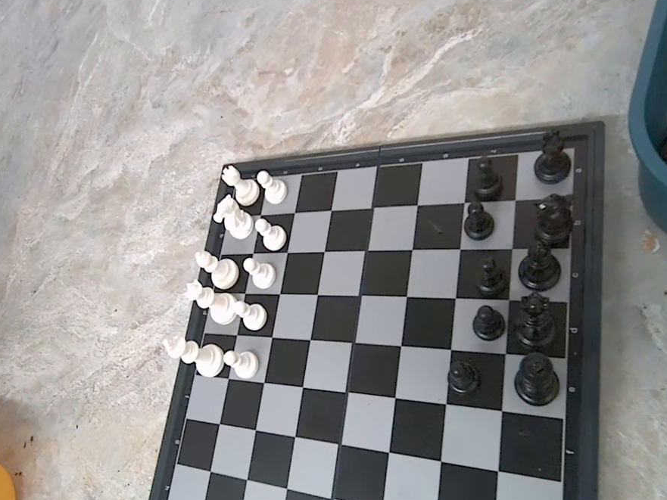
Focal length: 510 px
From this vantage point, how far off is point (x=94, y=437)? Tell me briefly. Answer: That's 36.9 centimetres.
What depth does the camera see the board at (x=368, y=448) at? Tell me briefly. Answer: 27.2 centimetres or so.
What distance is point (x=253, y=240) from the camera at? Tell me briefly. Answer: It's 35.7 centimetres away.
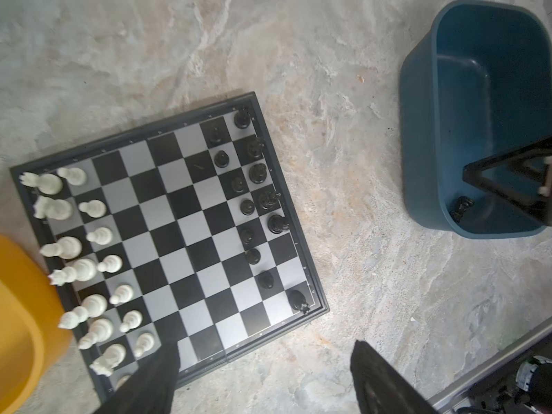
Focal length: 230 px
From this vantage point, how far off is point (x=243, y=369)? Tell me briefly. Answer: That's 25.9 centimetres.
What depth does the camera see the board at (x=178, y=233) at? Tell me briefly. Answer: 23.5 centimetres or so.
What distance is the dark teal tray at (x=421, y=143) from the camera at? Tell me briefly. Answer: It's 28.1 centimetres away.
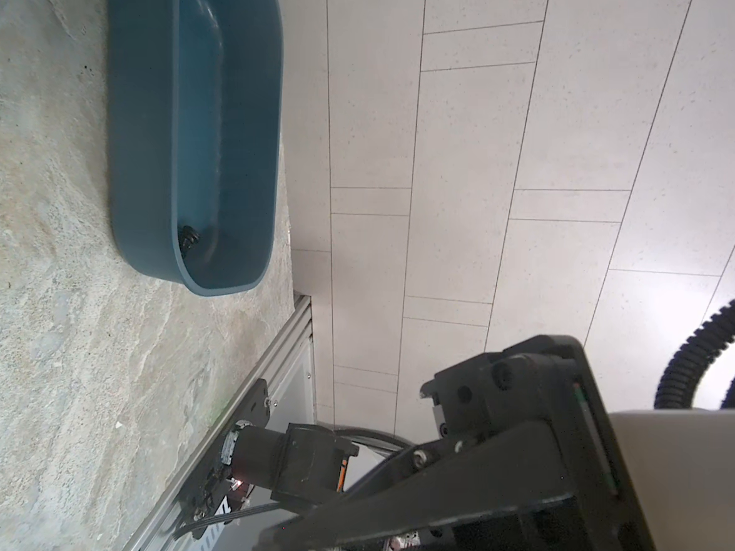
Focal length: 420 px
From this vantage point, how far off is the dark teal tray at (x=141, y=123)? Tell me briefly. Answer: That's 26.2 centimetres.
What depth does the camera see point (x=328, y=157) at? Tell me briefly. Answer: 65.5 centimetres or so.
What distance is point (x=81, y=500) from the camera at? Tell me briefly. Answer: It's 25.9 centimetres away.
